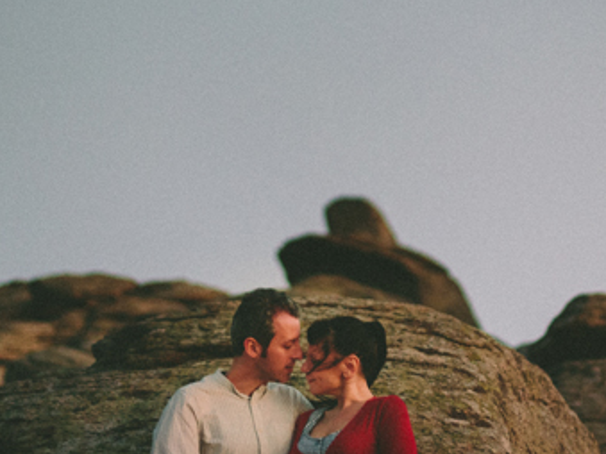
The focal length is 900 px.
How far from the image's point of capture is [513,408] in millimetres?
11740

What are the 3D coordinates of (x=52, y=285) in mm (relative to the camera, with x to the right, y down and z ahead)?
(-14992, 3401, 54976)

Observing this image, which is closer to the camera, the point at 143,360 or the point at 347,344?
the point at 347,344

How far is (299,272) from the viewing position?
2348 inches

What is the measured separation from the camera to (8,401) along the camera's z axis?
41.7 feet

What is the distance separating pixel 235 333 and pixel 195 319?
4493 mm

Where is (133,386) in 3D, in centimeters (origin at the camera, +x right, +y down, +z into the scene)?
(-225, 210, 1228)

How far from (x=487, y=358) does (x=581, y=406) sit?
514 inches

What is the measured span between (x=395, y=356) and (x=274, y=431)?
11.0 ft

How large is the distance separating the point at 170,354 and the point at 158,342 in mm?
301

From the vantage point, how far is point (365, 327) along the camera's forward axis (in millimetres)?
8181

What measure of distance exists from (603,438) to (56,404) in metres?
14.8

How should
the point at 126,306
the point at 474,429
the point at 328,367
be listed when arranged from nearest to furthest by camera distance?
the point at 328,367 → the point at 474,429 → the point at 126,306

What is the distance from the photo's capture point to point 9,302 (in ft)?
187

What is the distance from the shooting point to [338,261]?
5869 cm

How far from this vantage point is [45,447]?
39.7 ft

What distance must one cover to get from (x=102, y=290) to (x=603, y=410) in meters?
37.5

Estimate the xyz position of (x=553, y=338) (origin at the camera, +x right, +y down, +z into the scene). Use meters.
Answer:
(7.28, 3.22, 26.40)

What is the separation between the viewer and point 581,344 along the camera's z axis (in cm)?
2596

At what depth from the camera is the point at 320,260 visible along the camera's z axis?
59023 mm

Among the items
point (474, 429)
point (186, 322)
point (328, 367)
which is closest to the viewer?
point (328, 367)

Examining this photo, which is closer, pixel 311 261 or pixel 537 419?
pixel 537 419

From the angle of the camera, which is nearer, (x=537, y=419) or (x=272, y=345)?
(x=272, y=345)
